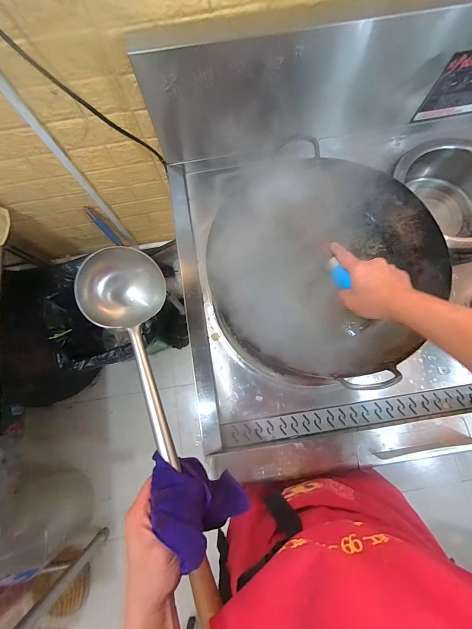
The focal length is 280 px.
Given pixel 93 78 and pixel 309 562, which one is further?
pixel 93 78

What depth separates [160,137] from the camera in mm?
609

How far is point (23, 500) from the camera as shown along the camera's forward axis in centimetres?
106.8

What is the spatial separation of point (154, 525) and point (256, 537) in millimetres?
235

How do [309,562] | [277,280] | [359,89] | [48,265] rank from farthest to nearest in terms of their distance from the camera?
[48,265]
[359,89]
[277,280]
[309,562]

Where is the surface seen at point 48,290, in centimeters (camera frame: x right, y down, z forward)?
(-80.4, -10.2, 121.8)

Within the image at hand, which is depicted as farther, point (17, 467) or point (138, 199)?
point (17, 467)

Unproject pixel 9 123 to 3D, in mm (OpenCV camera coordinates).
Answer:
(-473, -400, 596)

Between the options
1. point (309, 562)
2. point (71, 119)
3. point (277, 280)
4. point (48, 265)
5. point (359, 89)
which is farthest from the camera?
point (48, 265)

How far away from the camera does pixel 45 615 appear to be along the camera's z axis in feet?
2.768

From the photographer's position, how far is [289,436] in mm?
597

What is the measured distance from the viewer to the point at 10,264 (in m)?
0.930

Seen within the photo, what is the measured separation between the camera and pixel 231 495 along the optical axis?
15.16 inches

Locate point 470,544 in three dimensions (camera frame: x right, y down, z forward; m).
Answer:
(0.877, 0.860, 1.064)

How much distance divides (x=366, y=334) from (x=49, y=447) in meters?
1.351

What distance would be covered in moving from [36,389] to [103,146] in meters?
1.018

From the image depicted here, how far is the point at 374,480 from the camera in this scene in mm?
558

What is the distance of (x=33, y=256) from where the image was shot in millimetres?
997

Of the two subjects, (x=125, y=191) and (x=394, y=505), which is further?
(x=125, y=191)

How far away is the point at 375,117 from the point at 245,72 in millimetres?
542

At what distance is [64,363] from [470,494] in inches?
64.39

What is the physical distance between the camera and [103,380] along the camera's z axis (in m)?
1.328

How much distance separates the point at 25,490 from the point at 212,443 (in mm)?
998
